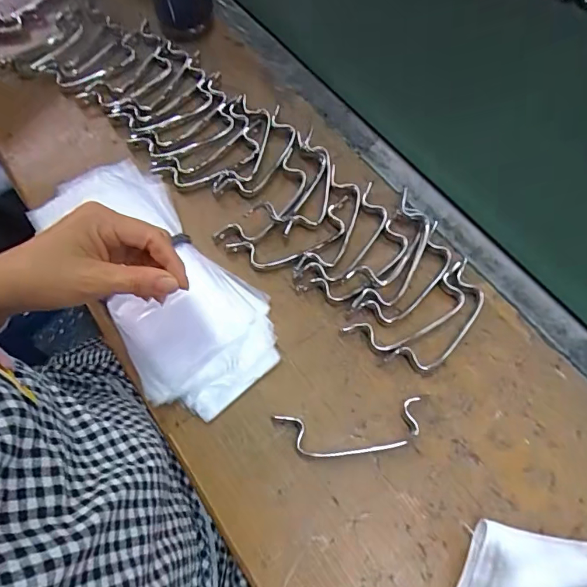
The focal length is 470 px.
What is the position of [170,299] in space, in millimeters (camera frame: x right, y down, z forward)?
(-108, 5, 410)

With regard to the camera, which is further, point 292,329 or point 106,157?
point 106,157

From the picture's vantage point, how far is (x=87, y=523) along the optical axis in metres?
0.218

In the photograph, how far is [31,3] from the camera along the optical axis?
2.025ft

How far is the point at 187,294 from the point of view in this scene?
413mm

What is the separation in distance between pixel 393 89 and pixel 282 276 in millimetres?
500

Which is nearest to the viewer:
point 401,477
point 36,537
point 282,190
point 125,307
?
point 36,537

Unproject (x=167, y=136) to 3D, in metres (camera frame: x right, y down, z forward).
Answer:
(-0.141, -0.175, 0.522)

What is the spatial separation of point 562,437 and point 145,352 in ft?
1.151

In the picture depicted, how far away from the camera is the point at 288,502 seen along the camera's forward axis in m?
0.363

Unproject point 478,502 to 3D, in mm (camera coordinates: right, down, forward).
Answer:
(142, 160, 357)

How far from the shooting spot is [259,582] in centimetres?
33.8

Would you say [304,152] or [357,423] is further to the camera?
[304,152]

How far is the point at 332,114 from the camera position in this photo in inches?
20.77

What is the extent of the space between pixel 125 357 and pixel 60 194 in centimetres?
18.0

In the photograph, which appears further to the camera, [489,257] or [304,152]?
[304,152]

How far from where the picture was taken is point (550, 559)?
32.0 cm

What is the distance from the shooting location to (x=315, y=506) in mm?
361

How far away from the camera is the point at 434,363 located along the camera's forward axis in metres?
0.403

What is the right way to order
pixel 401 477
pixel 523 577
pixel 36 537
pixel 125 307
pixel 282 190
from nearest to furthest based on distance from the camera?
pixel 36 537 < pixel 523 577 < pixel 401 477 < pixel 125 307 < pixel 282 190

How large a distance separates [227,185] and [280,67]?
0.187 meters

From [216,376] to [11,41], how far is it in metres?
0.526

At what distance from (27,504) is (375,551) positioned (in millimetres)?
246
